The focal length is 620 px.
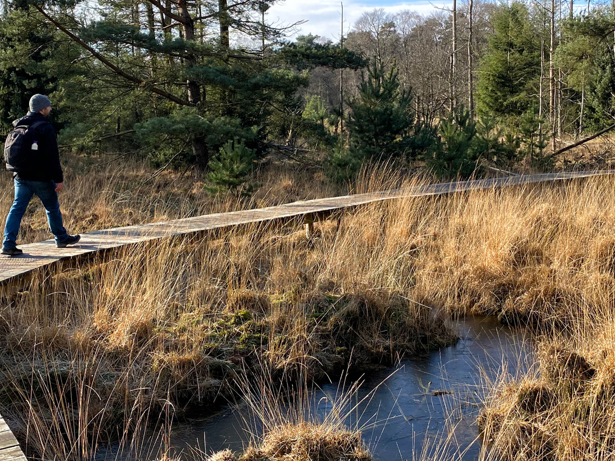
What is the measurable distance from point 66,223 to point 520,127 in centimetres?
1131

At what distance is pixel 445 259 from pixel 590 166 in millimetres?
8372

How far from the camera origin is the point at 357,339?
6.27m

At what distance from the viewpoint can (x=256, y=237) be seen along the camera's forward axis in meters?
8.11

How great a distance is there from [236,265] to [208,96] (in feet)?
27.1

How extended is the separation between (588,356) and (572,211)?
150 inches

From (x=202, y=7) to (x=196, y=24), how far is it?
1.42 feet

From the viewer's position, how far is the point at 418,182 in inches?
446

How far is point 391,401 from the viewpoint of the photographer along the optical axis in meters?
5.25

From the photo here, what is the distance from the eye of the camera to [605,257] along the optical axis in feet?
23.6

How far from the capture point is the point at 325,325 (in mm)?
6197

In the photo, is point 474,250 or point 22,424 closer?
point 22,424

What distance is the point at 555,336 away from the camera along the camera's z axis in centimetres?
550

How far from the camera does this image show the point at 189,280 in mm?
6760

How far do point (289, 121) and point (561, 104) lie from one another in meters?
13.7

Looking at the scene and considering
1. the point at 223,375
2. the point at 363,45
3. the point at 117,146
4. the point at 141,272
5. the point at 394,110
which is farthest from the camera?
the point at 363,45

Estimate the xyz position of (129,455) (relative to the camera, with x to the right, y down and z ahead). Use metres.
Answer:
(-1.17, 1.49, 4.45)

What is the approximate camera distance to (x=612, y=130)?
16840 mm

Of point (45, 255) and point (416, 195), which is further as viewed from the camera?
point (416, 195)

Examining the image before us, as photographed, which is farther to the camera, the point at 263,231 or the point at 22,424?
the point at 263,231

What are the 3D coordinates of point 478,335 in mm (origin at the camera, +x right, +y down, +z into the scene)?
(1801, 1097, 6558)

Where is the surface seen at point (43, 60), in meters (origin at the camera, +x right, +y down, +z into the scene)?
(-5.73, -3.73, 13.90)

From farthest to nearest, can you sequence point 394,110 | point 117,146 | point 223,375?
point 117,146 → point 394,110 → point 223,375
